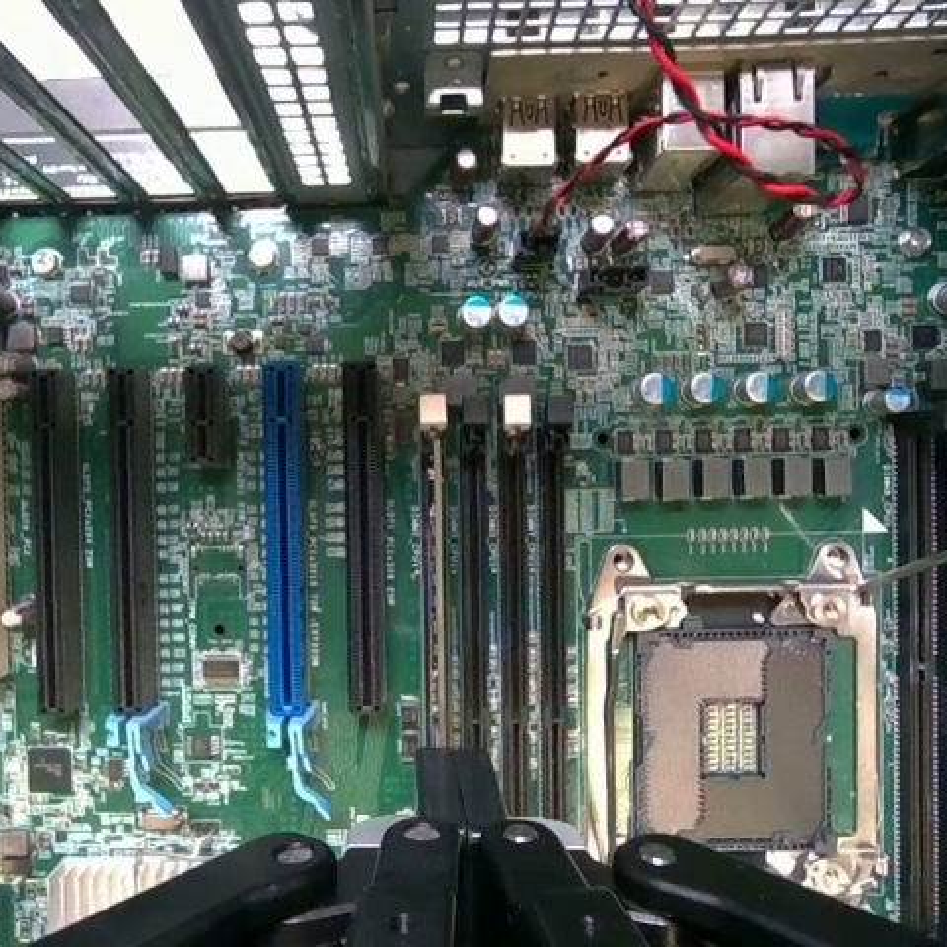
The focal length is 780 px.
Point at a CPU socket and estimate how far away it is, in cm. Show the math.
Pixel: (730, 719)
Opposite edges: (584, 711), (878, 711)
Size in pixels = 878 - 584 = 294 px
Real size ~ 7.8 cm
Distance = focal length * real size / size in pixels = 780 * 7.8 / 294 = 20.7 cm
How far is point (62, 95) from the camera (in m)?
0.146
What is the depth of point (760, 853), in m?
0.203
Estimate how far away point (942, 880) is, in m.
0.202
